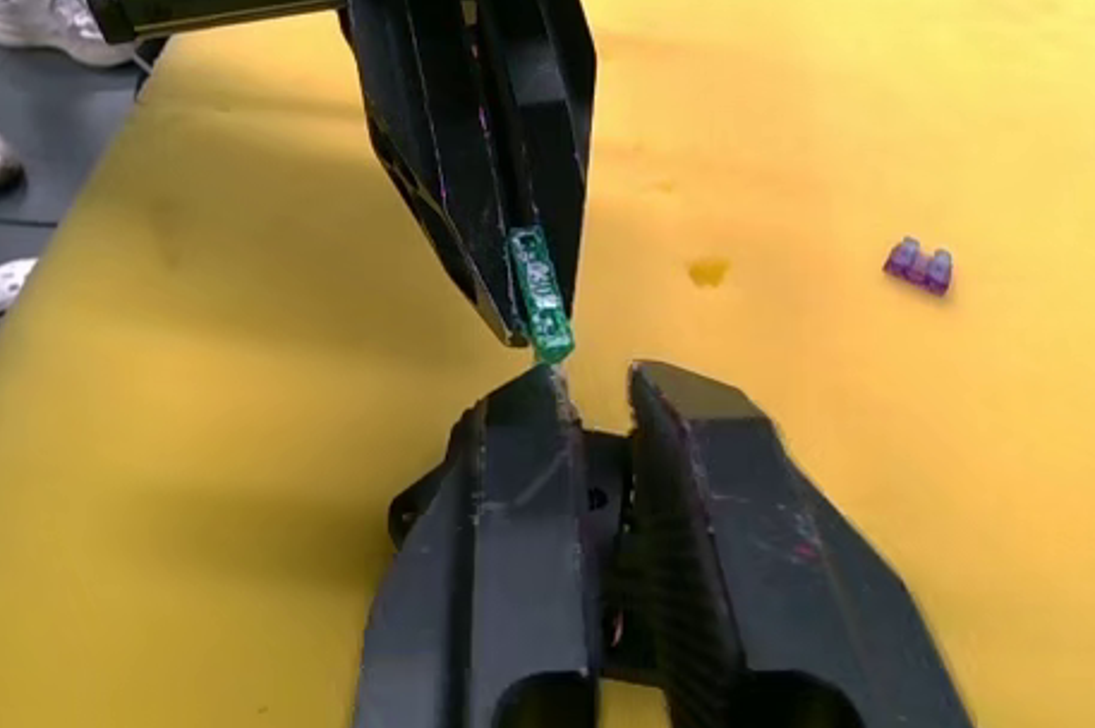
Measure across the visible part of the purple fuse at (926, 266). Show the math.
Actual span: about 1.8 cm
Endpoints: (892, 251), (949, 276)
Apparent span = sqrt((949 - 892)^2 + (276 - 251)^2) = 62 px
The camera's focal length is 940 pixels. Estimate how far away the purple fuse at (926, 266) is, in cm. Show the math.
Depth = focal length * actual span / apparent span = 940 * 1.8 / 62 = 27.3 cm
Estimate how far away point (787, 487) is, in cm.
7.3
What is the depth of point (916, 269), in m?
0.28
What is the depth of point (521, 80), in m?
0.14
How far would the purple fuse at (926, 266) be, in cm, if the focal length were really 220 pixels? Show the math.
Depth = focal length * actual span / apparent span = 220 * 1.8 / 62 = 6.4 cm
